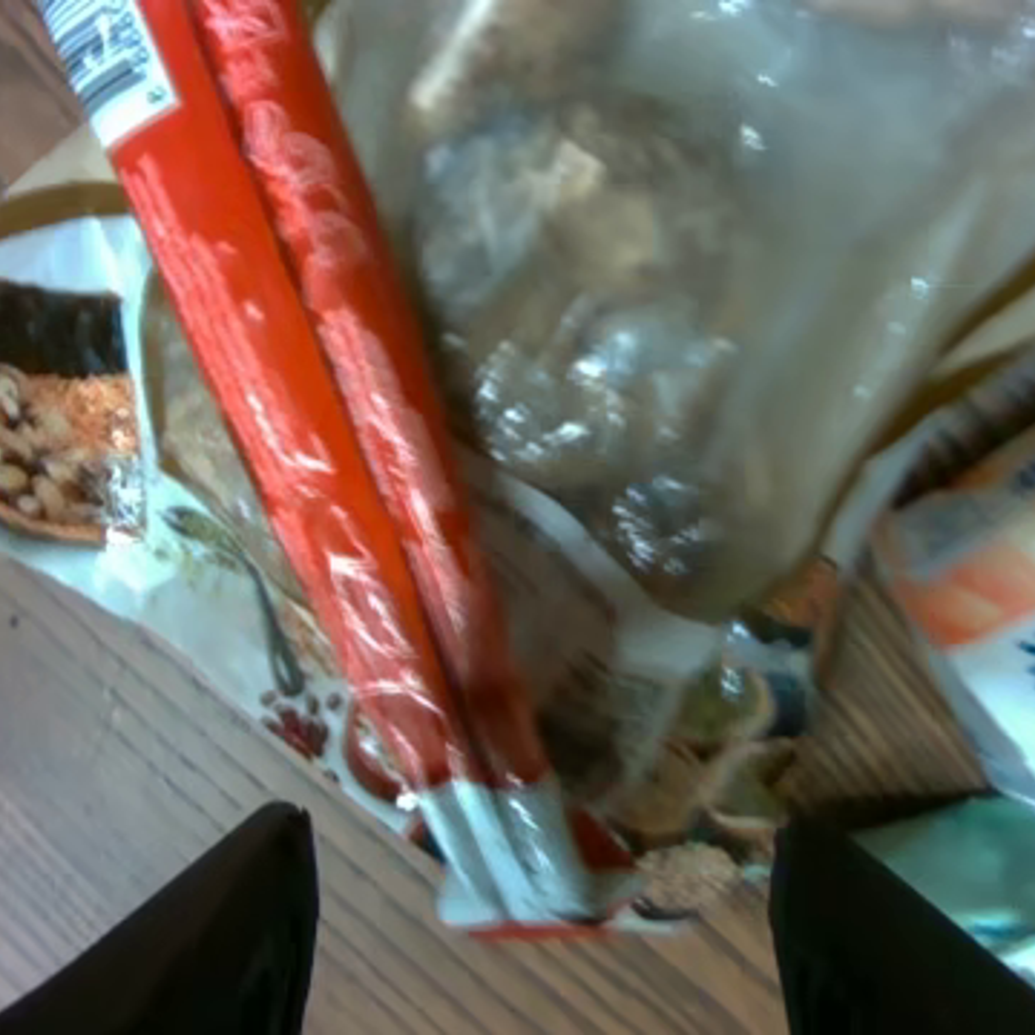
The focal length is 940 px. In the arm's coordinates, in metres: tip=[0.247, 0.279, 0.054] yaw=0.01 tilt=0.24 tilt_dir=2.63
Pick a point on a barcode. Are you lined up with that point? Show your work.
Barcode: pixel (122, 56)
Spot straight below the gripper: (577, 776)
Error right in the picture ≈ -0.049 m
Error up in the picture ≈ 0.077 m
Picture right, in the arm's axes = (cos(yaw), sin(yaw)) = (cos(0.01), sin(0.01)) = (1.000, 0.010)
Picture up, in the arm's axes = (-sin(yaw), cos(yaw)) = (-0.010, 1.000)
Move = error right × picture right + error up × picture up = -0.049 × (1.000, 0.010) + 0.077 × (-0.010, 1.000) = (-0.050, 0.077) m
Goal = tip + move = (0.247, 0.279) + (-0.050, 0.077) = (0.197, 0.356) m
Distance to move = √((-0.050)² + 0.077²) = 0.092 m
Lined up (within 0.02 m)? 0.092 ≥ 0.02, so no
